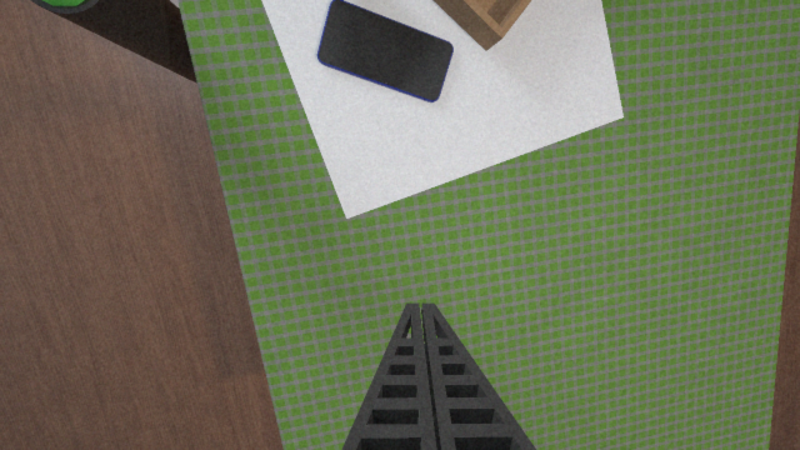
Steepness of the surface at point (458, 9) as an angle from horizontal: 90°
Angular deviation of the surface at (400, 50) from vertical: 90°
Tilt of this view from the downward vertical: 13°
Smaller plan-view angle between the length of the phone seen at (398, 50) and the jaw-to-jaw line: 17°
